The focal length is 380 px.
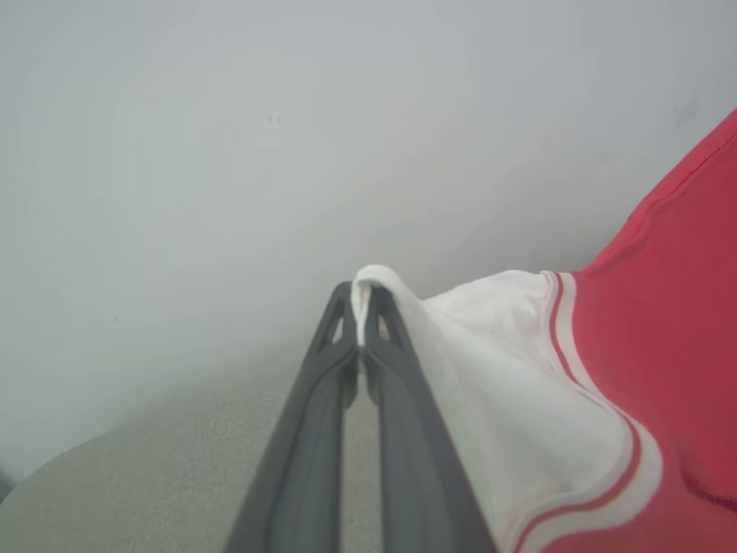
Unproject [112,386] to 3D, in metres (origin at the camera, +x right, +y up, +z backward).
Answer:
(-0.423, -0.182, -0.632)

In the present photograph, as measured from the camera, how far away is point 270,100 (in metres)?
0.499

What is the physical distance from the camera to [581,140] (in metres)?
0.613

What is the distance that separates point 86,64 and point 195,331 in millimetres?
393

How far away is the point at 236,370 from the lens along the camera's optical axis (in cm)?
66.7

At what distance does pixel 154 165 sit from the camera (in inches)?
19.85

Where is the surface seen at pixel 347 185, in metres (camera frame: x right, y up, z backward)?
(-0.030, 0.139, -0.567)

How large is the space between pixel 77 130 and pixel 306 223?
0.314 metres

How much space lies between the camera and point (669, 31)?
562 millimetres

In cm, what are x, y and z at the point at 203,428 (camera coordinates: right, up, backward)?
(-17.7, -16.4, -41.4)

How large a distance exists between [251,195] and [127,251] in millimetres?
195

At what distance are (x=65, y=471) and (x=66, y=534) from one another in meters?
0.102

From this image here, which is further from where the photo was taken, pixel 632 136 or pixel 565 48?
pixel 632 136

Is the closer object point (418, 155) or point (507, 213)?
point (418, 155)

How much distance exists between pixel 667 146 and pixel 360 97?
57.5 centimetres

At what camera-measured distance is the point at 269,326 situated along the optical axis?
0.642m

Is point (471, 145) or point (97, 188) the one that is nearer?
point (97, 188)

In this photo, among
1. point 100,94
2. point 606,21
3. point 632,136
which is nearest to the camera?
point 100,94

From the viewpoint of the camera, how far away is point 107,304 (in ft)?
1.874

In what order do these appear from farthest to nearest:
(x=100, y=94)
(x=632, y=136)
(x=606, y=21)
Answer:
(x=632, y=136)
(x=606, y=21)
(x=100, y=94)

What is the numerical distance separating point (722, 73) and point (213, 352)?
101.6 cm

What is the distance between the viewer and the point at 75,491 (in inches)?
14.92

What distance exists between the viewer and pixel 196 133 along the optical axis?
1.633ft
